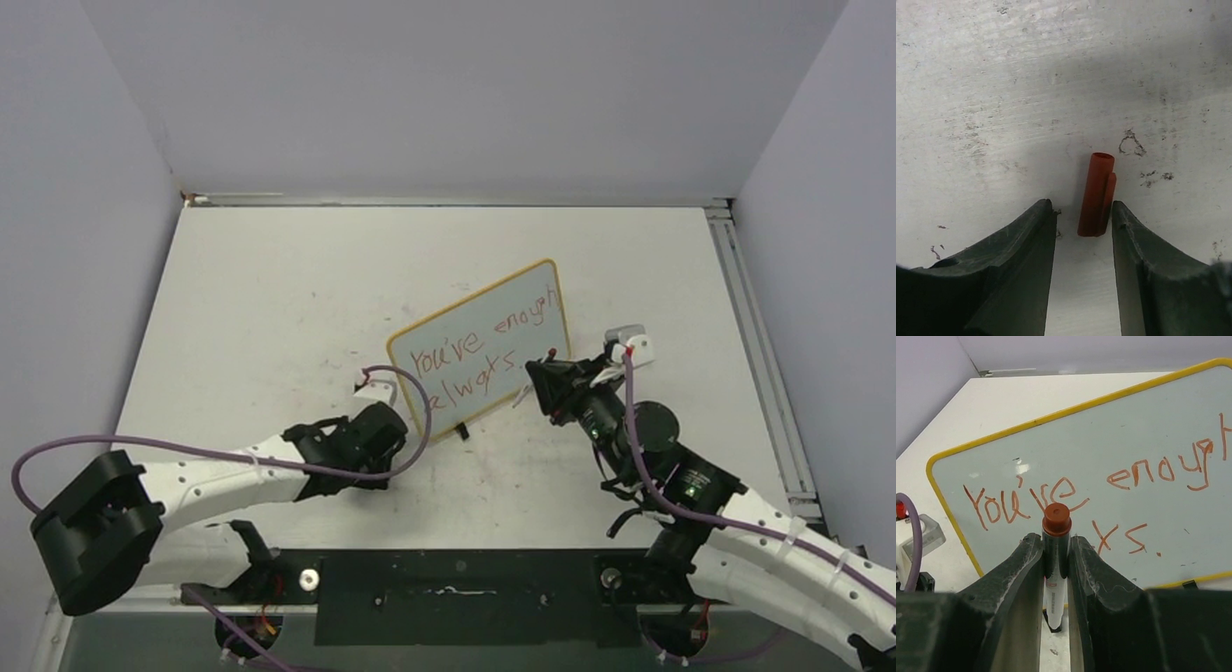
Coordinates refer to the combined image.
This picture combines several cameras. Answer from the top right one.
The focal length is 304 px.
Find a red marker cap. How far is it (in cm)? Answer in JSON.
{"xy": [1098, 195], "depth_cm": 14.3}
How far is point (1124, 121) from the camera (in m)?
0.139
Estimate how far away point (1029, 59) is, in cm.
12.9
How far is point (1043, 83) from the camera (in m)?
0.132
